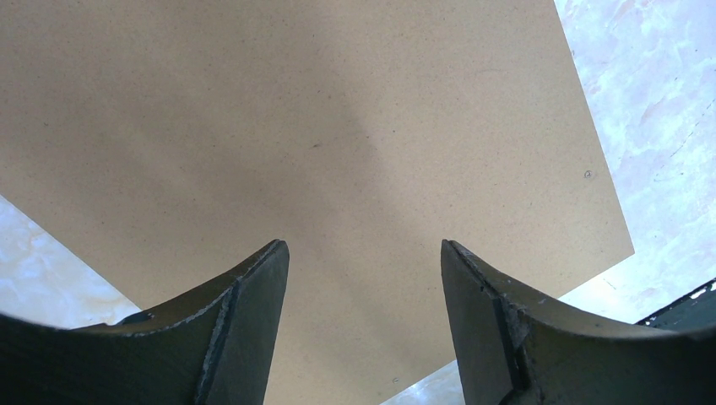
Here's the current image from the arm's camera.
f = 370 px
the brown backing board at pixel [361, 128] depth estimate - 210 mm
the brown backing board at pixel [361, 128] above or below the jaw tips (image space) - above
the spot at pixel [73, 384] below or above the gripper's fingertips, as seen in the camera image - below
